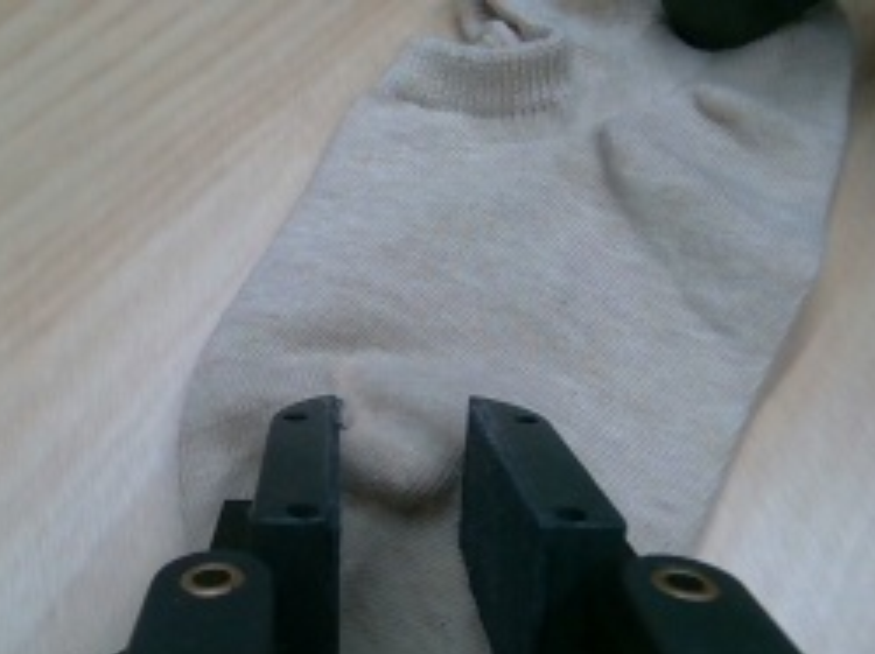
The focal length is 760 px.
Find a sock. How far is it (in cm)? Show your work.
Pixel: (547, 250)
Opposite edges: (310, 188), (730, 447)
Apparent size = sqrt((730 - 310)**2 + (447 - 188)**2) = 493 px
Physical size ~ 7.8 cm
Distance = focal length * physical size / apparent size = 760 * 7.8 / 493 = 12.0 cm
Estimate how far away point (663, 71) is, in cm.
15.0
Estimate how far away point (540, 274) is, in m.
0.12
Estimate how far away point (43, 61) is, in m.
0.15
